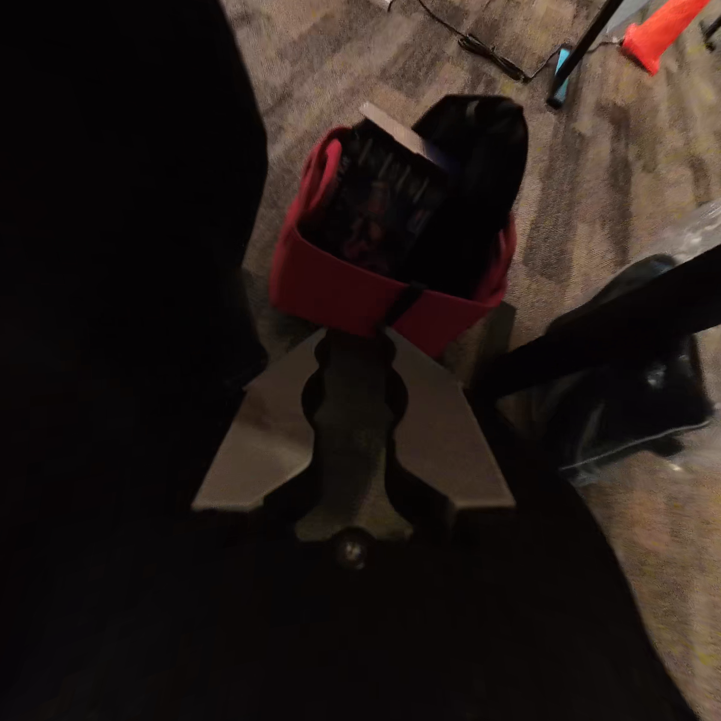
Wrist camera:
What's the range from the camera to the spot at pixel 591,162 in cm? around 108cm
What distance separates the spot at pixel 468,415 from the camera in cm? around 9cm
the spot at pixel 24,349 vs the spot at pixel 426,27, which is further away the spot at pixel 426,27
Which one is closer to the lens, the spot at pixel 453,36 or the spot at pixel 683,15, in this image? the spot at pixel 453,36
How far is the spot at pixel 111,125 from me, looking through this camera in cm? around 10cm
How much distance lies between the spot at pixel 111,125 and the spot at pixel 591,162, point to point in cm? around 148cm
